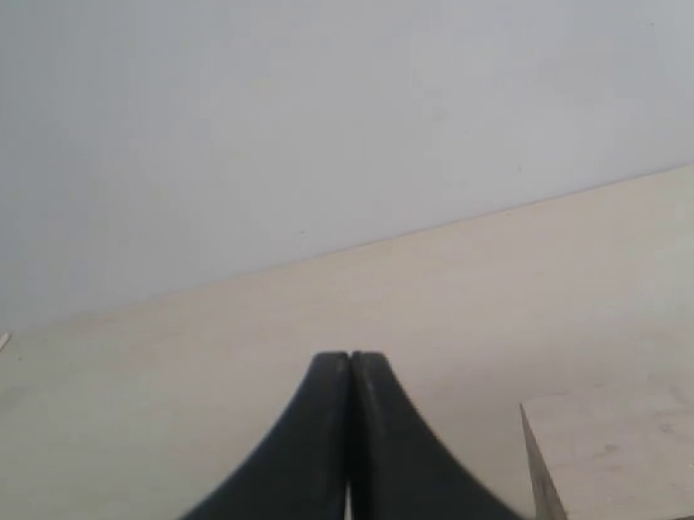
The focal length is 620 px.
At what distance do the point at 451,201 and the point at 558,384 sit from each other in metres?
0.296

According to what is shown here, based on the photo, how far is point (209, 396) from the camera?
515 mm

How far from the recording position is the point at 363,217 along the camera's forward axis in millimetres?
685

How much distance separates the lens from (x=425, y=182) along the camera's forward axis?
670 millimetres

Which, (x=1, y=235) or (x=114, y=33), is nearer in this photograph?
(x=114, y=33)

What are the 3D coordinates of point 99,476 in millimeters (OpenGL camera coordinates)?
(-179, -156, -462)

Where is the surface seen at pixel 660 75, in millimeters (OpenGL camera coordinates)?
(318, 188, -629)

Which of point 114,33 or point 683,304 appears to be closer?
point 683,304

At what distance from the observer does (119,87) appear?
1.979ft

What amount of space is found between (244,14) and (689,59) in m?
0.445

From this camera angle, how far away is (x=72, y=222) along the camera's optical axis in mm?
666

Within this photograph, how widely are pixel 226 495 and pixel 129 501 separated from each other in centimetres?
40.6

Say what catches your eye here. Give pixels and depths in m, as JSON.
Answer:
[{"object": "largest cube", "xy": [635, 462], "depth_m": 0.258}]

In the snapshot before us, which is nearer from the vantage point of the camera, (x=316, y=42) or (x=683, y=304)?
(x=683, y=304)

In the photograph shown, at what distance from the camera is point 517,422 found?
406mm

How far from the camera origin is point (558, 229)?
2.040ft

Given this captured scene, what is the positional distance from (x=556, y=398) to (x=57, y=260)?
0.568 meters

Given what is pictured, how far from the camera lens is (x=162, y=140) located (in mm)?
632
